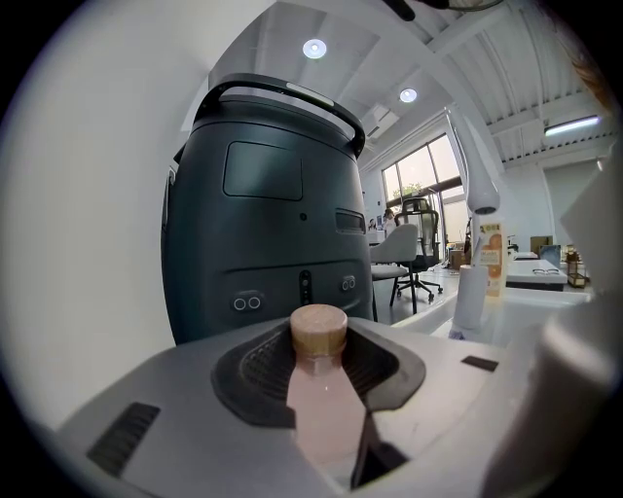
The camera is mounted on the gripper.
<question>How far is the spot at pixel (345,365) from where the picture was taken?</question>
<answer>Around 83mm.</answer>
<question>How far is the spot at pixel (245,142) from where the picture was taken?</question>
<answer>Around 246mm.</answer>
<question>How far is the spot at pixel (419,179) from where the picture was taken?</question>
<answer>Around 4169mm.</answer>
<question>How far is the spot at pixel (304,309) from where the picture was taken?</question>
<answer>Around 93mm.</answer>
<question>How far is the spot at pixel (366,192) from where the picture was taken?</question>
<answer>Around 5597mm.</answer>
